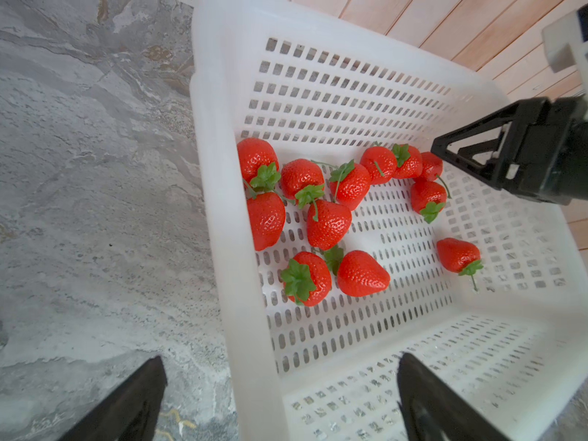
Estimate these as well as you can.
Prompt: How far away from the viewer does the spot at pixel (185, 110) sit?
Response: 21.7 centimeters

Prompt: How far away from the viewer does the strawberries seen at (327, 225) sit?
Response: 20.6 centimeters

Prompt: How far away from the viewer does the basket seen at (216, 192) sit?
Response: 10.1 centimeters

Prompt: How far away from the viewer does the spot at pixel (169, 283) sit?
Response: 17.3 centimeters

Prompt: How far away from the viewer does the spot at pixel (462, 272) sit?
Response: 28.9 centimeters

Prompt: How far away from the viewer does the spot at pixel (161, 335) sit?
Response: 16.2 centimeters

